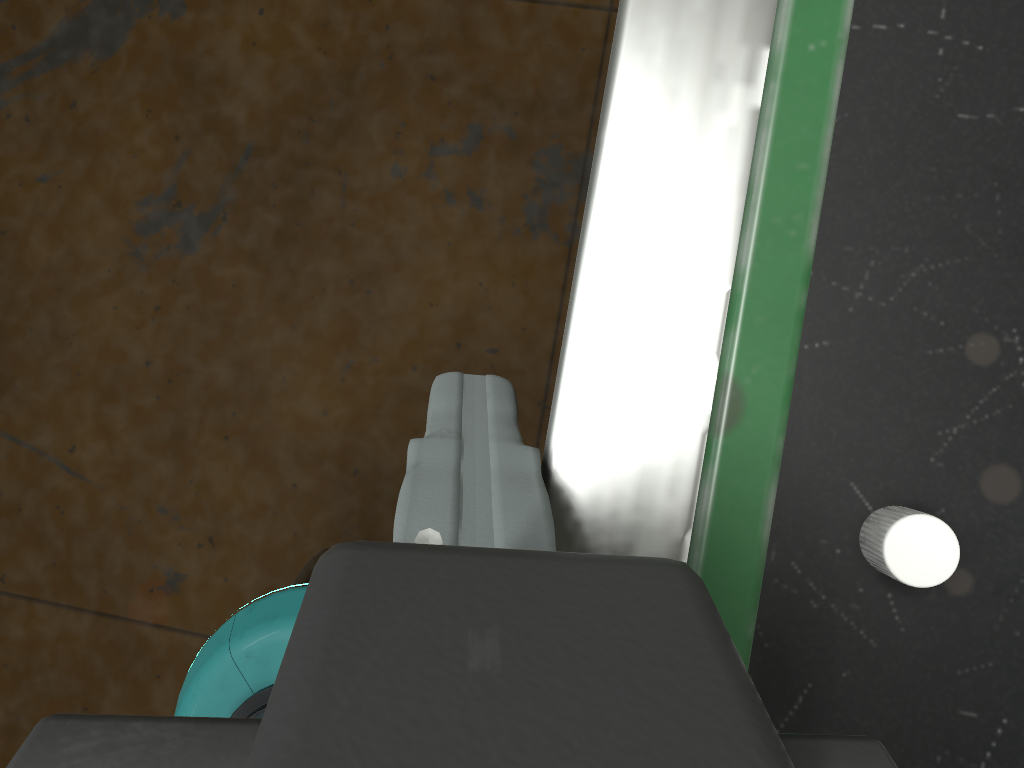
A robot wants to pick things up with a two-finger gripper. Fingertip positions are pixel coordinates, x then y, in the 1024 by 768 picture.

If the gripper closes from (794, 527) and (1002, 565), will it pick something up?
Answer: Yes

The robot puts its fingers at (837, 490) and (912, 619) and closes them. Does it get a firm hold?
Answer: Yes

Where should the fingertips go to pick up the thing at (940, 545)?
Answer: [[871, 606], [922, 475]]

